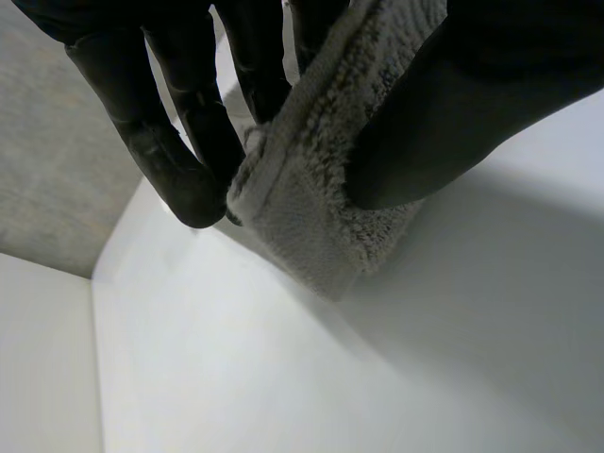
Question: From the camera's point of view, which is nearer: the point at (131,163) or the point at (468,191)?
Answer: The point at (468,191)

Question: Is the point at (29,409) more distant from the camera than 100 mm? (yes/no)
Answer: Yes

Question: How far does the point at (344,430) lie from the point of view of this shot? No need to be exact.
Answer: 170 mm

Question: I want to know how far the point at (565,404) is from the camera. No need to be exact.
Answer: 120 mm

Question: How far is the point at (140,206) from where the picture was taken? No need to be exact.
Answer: 571 mm

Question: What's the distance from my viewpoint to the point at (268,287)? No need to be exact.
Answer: 252 mm

